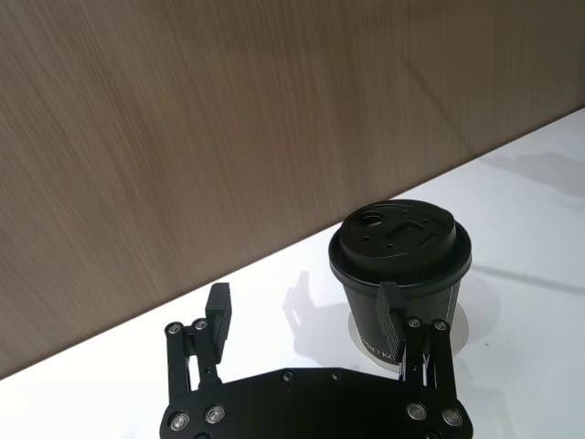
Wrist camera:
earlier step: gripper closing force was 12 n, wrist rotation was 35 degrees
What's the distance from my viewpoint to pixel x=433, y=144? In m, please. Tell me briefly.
The range from the camera to pixel x=433, y=144 is 0.476 m.
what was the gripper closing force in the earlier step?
12 n
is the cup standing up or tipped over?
it's standing upright.
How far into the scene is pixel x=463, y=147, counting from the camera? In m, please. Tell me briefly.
Measured from the camera, pixel x=463, y=147 is 0.506 m away.
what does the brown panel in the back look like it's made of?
it looks like wood or a wood-grain laminate.
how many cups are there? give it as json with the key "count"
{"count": 1}
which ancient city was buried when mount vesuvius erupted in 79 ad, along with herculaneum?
pompeii was buried in that eruption.
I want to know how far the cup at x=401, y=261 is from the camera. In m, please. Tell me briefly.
The camera is separated from the cup at x=401, y=261 by 0.202 m.
